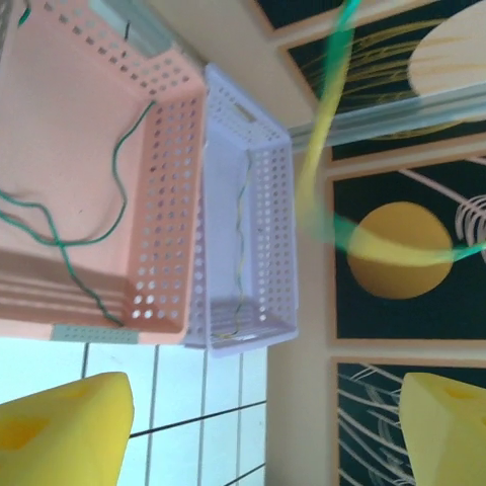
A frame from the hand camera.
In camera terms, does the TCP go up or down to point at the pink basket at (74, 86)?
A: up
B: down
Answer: A: up
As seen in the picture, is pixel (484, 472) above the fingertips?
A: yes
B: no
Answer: B: no
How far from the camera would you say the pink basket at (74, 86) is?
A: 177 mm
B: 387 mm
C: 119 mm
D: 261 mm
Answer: B: 387 mm
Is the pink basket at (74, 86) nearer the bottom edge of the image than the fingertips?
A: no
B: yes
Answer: A: no
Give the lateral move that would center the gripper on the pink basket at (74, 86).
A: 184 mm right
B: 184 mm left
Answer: B: 184 mm left
